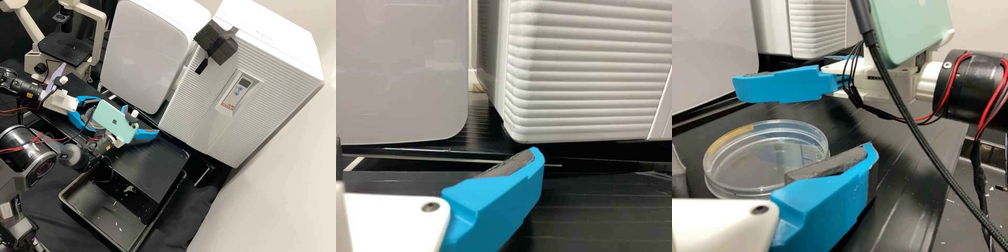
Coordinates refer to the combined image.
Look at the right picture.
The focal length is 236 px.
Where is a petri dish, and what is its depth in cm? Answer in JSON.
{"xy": [751, 163], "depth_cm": 18.3}
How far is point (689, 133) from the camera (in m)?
0.236
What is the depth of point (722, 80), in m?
0.306
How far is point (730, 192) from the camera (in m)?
0.144
